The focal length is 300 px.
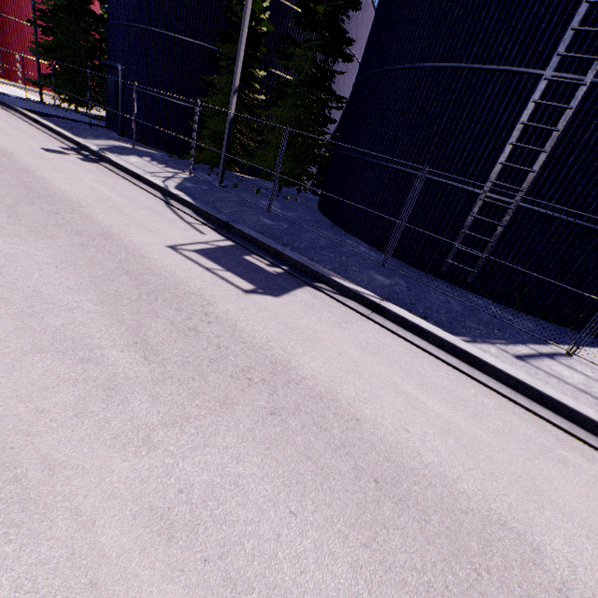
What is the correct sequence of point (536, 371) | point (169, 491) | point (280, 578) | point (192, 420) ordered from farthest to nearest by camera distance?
point (536, 371)
point (192, 420)
point (169, 491)
point (280, 578)

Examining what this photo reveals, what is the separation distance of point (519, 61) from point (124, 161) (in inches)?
630

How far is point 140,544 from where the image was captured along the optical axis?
6.94 feet

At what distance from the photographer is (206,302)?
514cm

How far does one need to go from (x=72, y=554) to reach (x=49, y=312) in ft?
9.77

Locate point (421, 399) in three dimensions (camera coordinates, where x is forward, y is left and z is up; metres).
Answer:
(4.46, -1.83, -1.50)

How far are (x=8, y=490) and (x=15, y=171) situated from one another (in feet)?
31.9

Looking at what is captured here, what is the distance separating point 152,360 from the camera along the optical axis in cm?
365

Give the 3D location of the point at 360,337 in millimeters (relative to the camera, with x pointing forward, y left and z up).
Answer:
(5555, -1137, -720)

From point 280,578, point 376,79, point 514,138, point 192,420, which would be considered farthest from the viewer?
point 376,79

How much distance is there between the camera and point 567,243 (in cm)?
869

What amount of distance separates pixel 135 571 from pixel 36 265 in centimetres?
468

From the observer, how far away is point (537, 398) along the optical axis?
5188 mm

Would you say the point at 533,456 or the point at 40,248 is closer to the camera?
the point at 533,456

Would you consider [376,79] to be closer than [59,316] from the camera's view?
No

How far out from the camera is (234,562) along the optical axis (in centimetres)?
217

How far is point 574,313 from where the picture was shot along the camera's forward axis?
30.6 ft

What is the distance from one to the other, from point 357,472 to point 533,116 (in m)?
10.3

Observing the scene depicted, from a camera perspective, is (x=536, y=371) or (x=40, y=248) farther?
(x=536, y=371)

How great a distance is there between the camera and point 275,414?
345 cm

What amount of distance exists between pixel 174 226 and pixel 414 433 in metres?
7.32

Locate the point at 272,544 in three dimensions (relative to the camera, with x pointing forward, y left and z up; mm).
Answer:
(2336, 208, -1916)

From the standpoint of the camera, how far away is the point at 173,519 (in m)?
2.29
